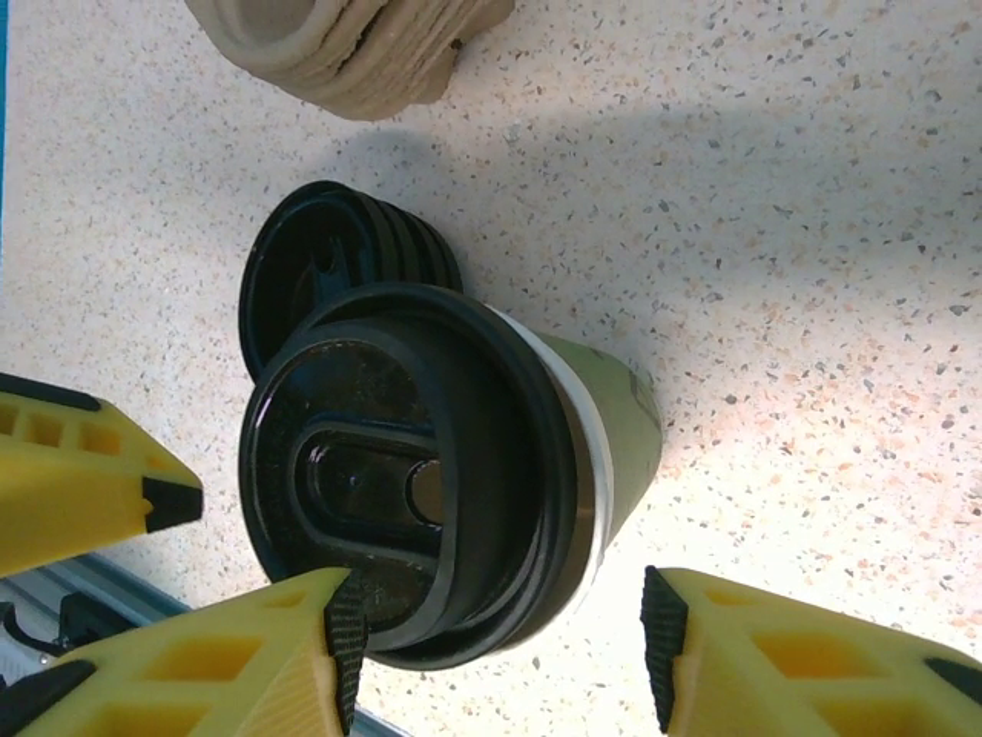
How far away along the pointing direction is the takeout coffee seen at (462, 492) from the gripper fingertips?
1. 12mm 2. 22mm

2

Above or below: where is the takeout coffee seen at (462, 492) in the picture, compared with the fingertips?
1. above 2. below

1

